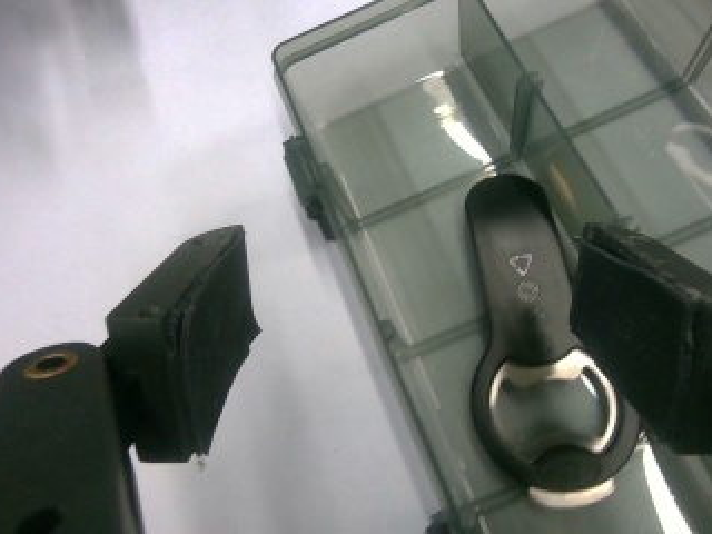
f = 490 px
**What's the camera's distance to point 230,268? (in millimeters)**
It's 91 mm away.

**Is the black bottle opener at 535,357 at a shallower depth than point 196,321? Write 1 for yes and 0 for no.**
0

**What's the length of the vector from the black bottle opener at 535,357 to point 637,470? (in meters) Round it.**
0.04 m or so.

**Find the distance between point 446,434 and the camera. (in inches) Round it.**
6 in from the camera.

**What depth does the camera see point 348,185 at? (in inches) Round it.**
Somewhere near 7 in.

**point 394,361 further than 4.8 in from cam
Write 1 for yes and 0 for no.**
1

